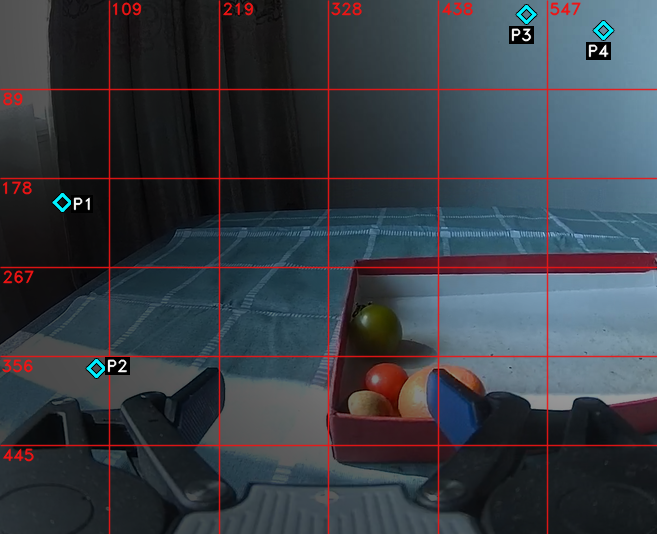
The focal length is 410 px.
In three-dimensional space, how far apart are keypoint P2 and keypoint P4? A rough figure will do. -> 1303mm
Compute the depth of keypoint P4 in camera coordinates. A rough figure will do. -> 789mm
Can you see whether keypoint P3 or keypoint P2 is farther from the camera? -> keypoint P3
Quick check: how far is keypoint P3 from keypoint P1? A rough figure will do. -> 1229mm
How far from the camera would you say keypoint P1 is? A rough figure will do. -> 612mm
